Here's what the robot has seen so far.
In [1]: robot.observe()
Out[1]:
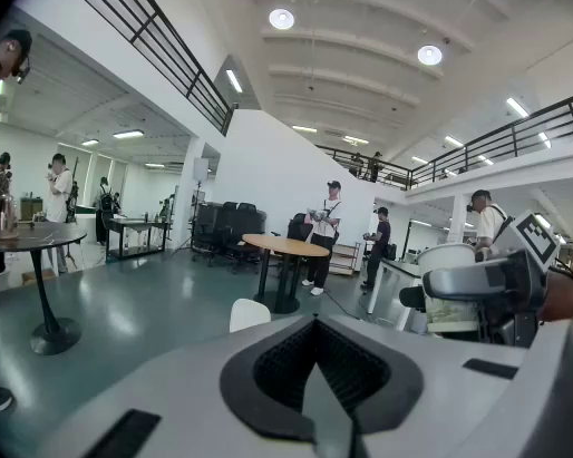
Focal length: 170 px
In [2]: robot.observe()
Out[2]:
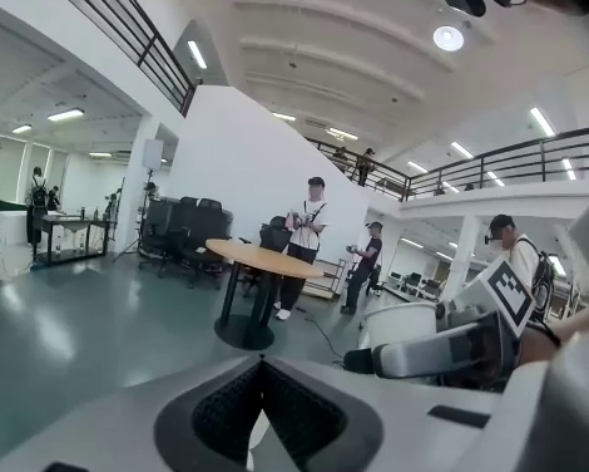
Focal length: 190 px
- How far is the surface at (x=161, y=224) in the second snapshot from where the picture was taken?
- 2.47 metres.
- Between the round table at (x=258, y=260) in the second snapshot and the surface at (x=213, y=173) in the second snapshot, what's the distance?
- It's about 2.76 metres.
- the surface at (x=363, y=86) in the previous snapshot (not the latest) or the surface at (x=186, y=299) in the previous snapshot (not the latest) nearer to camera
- The surface at (x=186, y=299) in the previous snapshot (not the latest), by the look of it.
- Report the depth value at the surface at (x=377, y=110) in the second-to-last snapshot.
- Approximately 5.18 metres.
